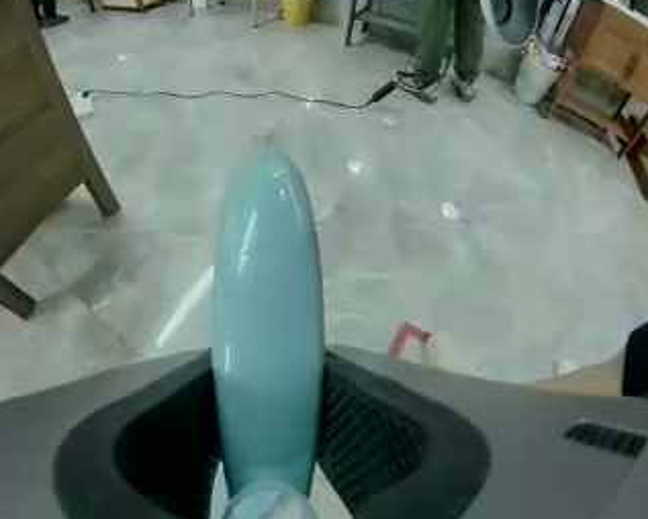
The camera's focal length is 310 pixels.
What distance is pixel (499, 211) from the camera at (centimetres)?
112.0 centimetres.
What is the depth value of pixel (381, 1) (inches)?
64.5 inches.
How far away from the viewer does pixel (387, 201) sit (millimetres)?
1052 millimetres.
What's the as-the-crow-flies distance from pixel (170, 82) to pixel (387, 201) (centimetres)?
119.9 centimetres.
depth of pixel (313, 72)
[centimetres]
144.4 centimetres.
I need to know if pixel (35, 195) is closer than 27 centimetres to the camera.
No.
